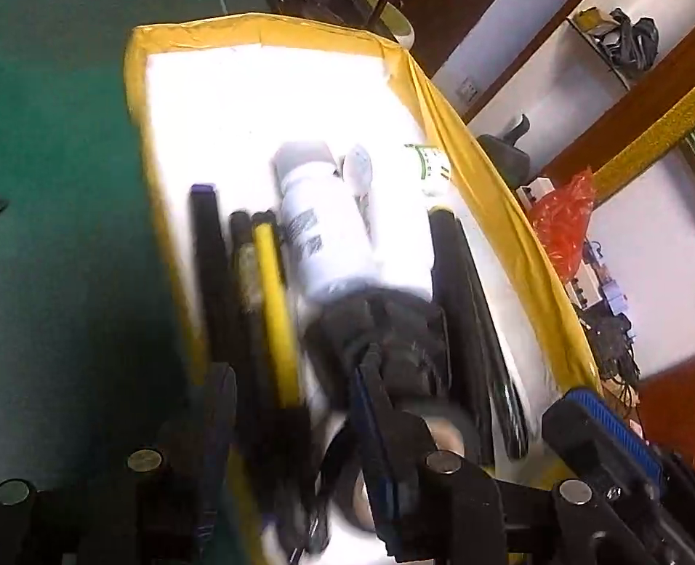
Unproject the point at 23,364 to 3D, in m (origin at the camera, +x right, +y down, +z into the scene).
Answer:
(-0.120, 0.033, 0.134)

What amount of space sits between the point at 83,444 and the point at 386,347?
0.408 feet

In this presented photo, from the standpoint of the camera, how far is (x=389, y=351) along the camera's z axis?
181mm

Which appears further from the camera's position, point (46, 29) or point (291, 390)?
point (46, 29)

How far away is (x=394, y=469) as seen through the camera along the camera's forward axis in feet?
0.268

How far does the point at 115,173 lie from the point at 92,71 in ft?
0.257

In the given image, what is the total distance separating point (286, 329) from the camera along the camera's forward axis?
17.7 centimetres

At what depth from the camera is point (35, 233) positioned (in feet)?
0.509

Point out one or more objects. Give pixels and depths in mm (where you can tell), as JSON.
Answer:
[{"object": "tape roll", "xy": [447, 438]}, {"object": "yellow stick", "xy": [272, 296], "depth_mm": 180}, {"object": "white bottle", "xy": [334, 245], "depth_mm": 190}]

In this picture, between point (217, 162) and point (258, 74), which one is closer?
point (217, 162)

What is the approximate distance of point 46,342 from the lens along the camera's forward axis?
5.59 inches

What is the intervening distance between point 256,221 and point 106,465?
122mm

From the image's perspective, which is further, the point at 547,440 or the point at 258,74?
the point at 258,74

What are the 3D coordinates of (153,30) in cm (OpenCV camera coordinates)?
(-9.9, -13.4, 19.3)

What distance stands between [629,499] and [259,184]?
8.05 inches

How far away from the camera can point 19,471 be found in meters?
0.117

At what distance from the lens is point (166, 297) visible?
0.577 ft

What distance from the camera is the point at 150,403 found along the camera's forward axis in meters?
0.154
